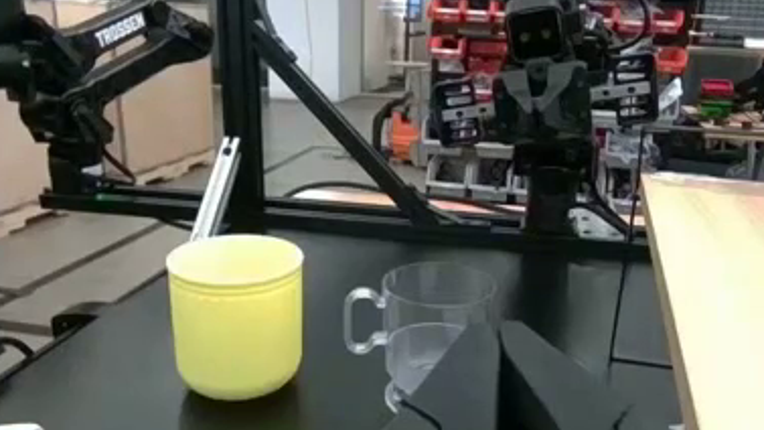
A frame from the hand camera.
Input: width check, the yellow mug vs 200 mm: is it wider
Reply YES or NO.
Output: NO
Input: Depth estimate for the yellow mug, please. (in millimetres)
Output: 415
Input: Check the length of the yellow mug. (in millimetres)
Output: 113
Input: what is distance of the handle @ (359, 347) to the camera
(in millimetres)
Output: 440
